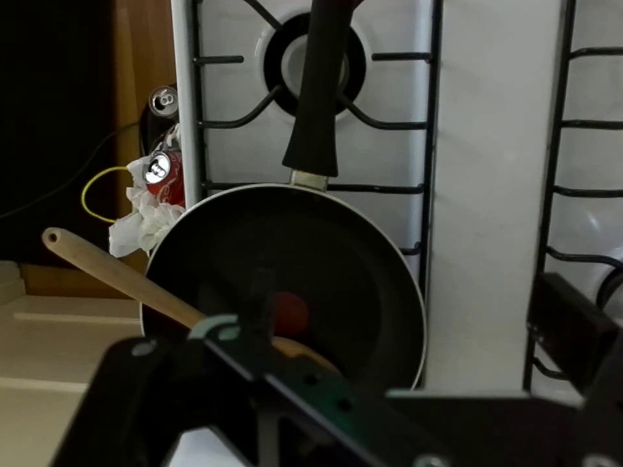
[request] What distance is the spoon seen at [111, 269] from the camera at?
[reply] 42.0 cm
[request] How far does the surface at [460, 188] lie from the point of view of this shot?
[reply] 45.2 cm
[request] If I'm looking through this camera, how far away is the surface at [429, 105]?
[reply] 44.4 cm
[request] How far from the camera would you say the surface at [592, 329] is?
[reply] 12.6 cm
[request] I want the depth gap: how far behind the surface at [457, 261] is the surface at [9, 97]?
[reply] 101.1 cm
[request] If you stretched a string from the surface at [449, 107] straight to the spoon seen at [111, 269], how long would it be?
[reply] 33.8 cm
[request] Guess how far the surface at [518, 315] is from the lens.
[reply] 47.0 cm
